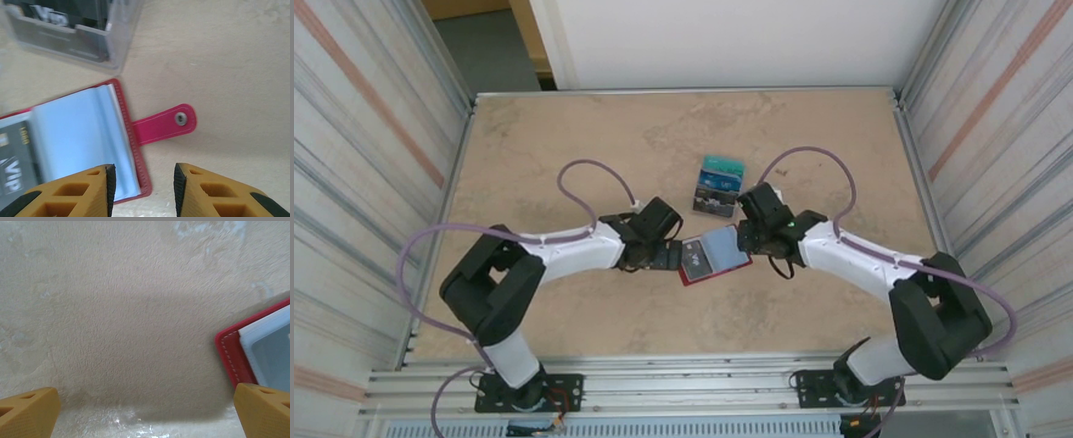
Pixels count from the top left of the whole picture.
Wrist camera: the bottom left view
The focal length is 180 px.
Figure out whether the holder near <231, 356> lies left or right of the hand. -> right
